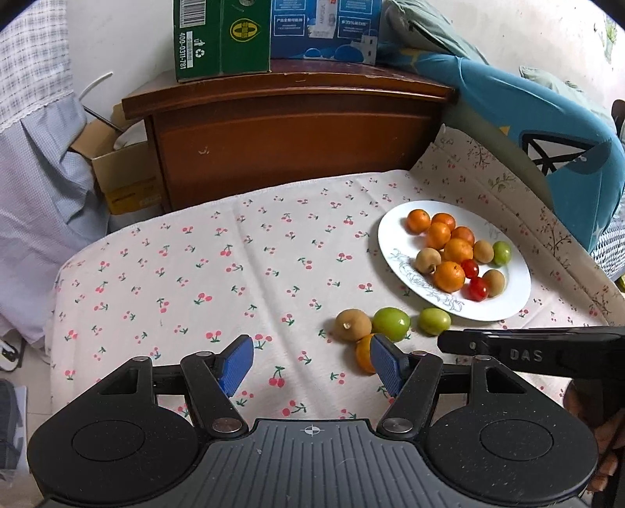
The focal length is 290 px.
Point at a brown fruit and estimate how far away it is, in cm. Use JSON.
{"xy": [352, 323], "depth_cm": 23.4}
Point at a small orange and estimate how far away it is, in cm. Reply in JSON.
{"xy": [450, 274], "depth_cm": 26.9}
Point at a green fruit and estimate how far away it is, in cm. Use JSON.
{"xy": [391, 321], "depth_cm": 23.5}
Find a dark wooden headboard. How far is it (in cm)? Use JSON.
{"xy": [307, 118], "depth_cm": 36.4}
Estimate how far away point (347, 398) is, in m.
0.209
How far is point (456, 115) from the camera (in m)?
0.401
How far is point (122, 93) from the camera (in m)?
0.527
